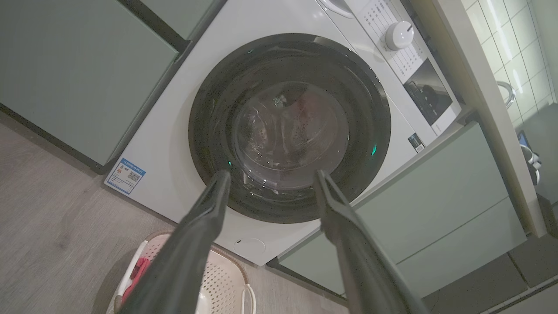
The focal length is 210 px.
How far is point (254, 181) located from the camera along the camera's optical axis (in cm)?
60.2

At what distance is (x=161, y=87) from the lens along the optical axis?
485 millimetres

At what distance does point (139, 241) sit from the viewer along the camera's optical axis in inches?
23.67

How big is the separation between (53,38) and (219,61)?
0.352m

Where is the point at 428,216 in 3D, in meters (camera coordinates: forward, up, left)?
(0.752, -0.237, -0.536)

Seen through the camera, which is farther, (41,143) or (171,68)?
(41,143)

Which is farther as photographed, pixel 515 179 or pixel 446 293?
pixel 446 293

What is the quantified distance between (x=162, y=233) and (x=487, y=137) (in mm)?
920

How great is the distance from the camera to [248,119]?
54.8 cm

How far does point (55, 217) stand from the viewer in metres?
0.498

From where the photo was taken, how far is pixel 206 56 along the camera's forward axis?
1.479ft

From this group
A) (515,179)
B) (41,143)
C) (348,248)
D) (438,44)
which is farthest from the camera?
(515,179)

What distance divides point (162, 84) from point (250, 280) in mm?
714

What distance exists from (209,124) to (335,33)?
13.31 inches

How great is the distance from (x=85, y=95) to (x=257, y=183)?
46.6cm

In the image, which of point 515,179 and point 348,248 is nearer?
point 348,248

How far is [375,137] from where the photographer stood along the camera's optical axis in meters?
0.527

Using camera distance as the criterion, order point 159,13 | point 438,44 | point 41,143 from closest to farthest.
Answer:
point 159,13 < point 438,44 < point 41,143

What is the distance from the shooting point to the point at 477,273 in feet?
3.610

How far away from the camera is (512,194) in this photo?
74.9 cm

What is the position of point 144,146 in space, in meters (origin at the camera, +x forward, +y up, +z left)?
(0.554, 0.010, 0.347)

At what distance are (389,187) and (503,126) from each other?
33.4cm

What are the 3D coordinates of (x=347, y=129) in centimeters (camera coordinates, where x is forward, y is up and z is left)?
(54.8, 5.3, -17.7)
